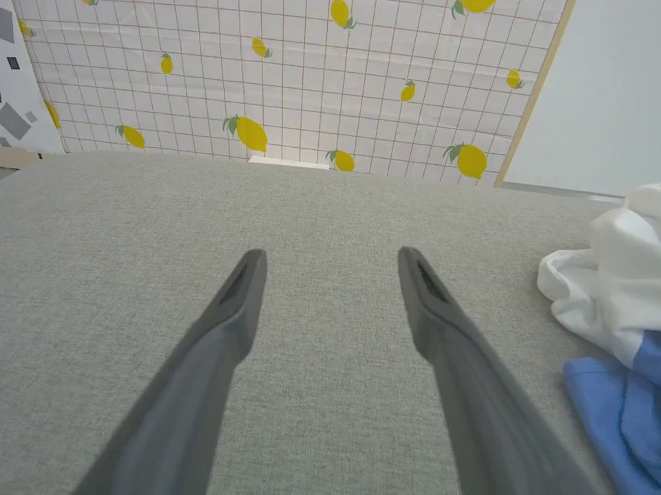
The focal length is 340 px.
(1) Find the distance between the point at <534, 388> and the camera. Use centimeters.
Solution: The camera is 18.9 cm from the point at <534, 388>.
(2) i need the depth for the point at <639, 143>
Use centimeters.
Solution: About 98.0 cm from the camera.
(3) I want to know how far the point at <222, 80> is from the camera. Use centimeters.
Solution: Somewhere near 79.0 cm.
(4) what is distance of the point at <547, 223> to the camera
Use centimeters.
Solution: Estimated at 34.2 cm.
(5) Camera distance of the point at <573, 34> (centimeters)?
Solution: 82.4 cm.
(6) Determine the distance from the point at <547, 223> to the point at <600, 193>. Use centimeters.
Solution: Around 99.7 cm.
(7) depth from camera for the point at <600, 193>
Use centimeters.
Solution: Approximately 108.1 cm.
